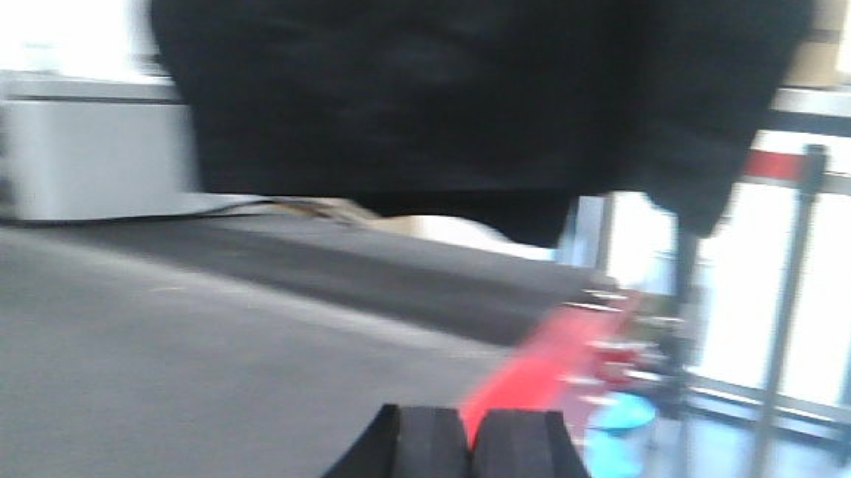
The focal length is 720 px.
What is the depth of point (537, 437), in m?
0.106
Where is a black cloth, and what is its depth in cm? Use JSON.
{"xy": [472, 84], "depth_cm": 65.9}
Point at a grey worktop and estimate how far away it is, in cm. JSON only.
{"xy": [179, 365], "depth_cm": 49.1}
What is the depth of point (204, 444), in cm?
40.8
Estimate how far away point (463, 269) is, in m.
0.766
